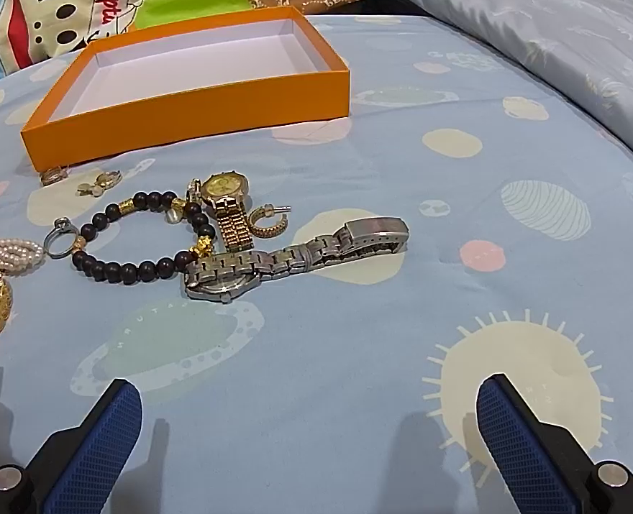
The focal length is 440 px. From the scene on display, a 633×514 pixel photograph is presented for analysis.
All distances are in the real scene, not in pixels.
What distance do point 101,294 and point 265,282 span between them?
0.231 ft

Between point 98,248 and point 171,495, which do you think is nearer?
point 171,495

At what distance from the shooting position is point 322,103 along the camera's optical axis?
25.9cm

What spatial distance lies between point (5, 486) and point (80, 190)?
0.649 ft

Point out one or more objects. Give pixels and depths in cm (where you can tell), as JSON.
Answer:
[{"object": "gold watch", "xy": [229, 202], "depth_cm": 19.6}, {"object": "pearl bracelet", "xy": [9, 252]}, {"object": "black bead bracelet", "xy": [136, 270]}, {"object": "empty orange box", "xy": [193, 114], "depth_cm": 24.4}, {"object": "silver ring", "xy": [60, 237]}, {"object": "silver watch", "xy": [294, 258], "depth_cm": 17.7}]

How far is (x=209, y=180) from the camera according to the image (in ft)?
0.684

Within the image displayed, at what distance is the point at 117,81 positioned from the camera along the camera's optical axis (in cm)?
34.5

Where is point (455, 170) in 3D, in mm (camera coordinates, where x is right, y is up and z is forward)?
(74, 46, 226)

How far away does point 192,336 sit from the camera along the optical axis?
0.156 meters

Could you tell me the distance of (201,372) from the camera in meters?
0.145

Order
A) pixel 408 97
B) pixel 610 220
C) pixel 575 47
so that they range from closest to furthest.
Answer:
1. pixel 610 220
2. pixel 408 97
3. pixel 575 47

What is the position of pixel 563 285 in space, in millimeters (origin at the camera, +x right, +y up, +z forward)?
(104, -12, 167)

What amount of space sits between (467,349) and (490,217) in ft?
0.251

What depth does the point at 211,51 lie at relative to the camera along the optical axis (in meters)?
0.379

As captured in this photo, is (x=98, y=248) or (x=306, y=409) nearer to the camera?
(x=306, y=409)

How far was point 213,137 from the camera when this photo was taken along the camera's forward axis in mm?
256

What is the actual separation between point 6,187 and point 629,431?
0.352 metres

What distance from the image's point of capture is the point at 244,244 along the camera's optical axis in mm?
187
